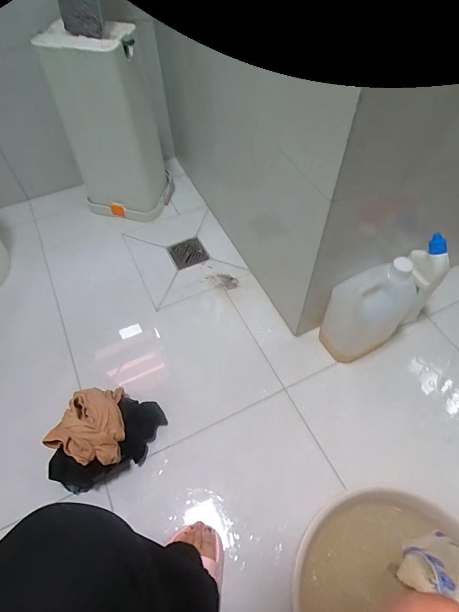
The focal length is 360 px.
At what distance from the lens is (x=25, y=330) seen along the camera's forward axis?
976 mm

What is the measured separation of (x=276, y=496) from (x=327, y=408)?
0.666 ft

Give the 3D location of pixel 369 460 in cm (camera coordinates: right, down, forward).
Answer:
(27.1, 29.9, 70.2)

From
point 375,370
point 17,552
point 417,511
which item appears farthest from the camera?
point 375,370

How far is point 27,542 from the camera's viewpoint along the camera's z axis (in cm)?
27.7

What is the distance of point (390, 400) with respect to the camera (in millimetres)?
769

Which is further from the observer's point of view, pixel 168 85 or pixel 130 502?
pixel 168 85

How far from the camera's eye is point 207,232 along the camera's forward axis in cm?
106.1

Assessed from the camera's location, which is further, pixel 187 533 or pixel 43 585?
pixel 187 533

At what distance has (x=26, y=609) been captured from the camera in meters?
0.27

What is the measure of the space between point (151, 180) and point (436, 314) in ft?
2.73

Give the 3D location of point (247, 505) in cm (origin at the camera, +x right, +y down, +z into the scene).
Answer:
(3.4, 36.9, 67.1)

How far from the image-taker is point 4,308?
0.94 meters

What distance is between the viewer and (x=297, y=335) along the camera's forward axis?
84.1cm

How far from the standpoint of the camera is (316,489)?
672 millimetres

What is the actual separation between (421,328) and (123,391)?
2.251 ft

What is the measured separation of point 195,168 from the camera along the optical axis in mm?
1158

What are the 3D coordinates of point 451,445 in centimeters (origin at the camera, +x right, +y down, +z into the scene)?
(43.6, 27.4, 71.1)

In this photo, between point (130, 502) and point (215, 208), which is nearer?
point (130, 502)

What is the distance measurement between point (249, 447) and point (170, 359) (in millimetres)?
253

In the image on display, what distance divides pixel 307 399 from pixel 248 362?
15.4cm

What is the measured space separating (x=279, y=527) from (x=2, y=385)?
0.74 m

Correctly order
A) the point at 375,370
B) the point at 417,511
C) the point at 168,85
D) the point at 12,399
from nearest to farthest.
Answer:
1. the point at 417,511
2. the point at 375,370
3. the point at 12,399
4. the point at 168,85
